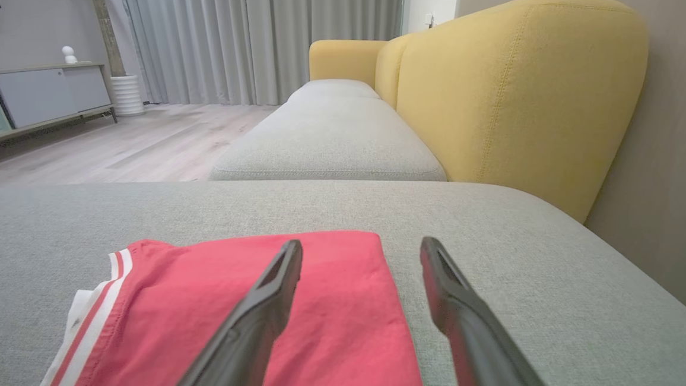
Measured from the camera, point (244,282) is 19.7 centimetres away.
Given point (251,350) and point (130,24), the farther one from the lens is point (130,24).
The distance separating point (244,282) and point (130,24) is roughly 436.2 centimetres.
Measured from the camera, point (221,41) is 346.9 centimetres away.
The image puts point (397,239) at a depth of 31.1 centimetres.
